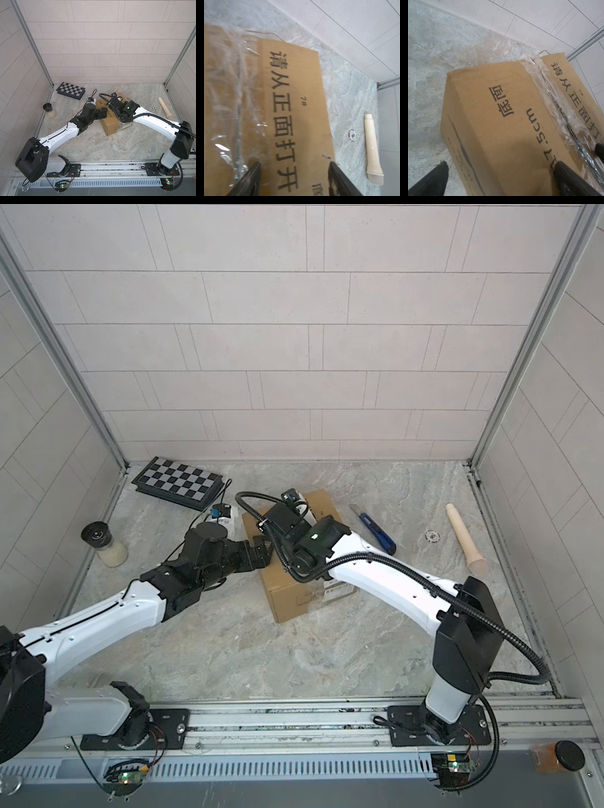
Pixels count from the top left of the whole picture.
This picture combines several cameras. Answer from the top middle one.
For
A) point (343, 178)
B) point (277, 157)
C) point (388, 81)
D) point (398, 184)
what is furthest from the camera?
point (388, 81)

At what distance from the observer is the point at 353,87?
51.1 centimetres

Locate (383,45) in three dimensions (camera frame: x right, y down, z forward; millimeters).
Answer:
(315, -192, 482)

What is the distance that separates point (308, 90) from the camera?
142 millimetres

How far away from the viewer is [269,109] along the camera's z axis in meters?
0.109

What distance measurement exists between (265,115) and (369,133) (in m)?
0.469

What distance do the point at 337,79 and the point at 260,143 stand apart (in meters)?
0.426

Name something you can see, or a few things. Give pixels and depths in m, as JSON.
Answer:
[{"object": "smooth plastic-looking microphone", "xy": [372, 147], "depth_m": 0.424}]

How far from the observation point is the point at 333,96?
0.432 metres

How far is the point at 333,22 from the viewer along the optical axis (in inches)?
17.29

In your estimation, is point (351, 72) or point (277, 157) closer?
point (277, 157)

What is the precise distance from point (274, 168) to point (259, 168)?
0.085 feet

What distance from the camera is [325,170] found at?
0.124 metres

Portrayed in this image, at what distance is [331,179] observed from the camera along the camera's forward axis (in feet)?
0.264

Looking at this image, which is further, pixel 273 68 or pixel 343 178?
pixel 273 68

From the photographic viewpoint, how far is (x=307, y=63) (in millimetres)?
153

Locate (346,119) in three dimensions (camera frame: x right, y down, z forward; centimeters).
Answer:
(16.9, 8.1, 43.5)

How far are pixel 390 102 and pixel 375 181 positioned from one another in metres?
0.378
